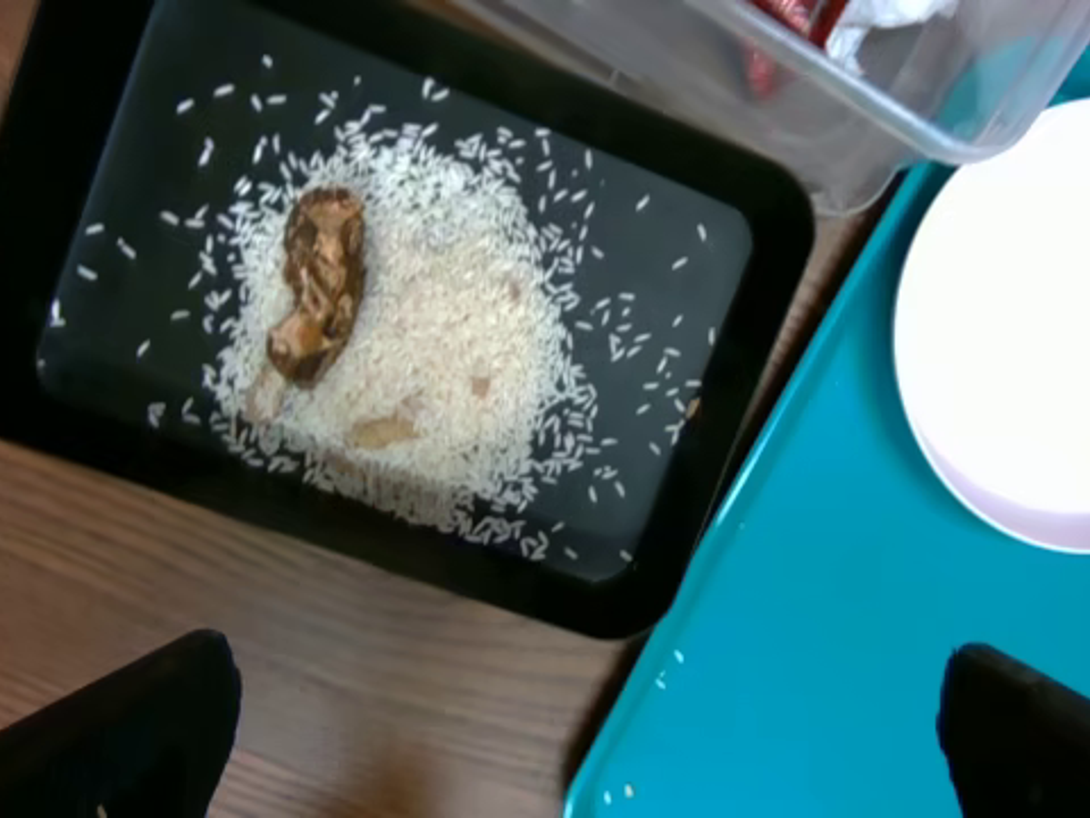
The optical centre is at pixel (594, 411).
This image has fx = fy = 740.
Input: pos of the small brown food scrap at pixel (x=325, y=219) relative to cam, x right, y down, z forward, in centimeters
Output: (-9.5, -6.8, 26.2)
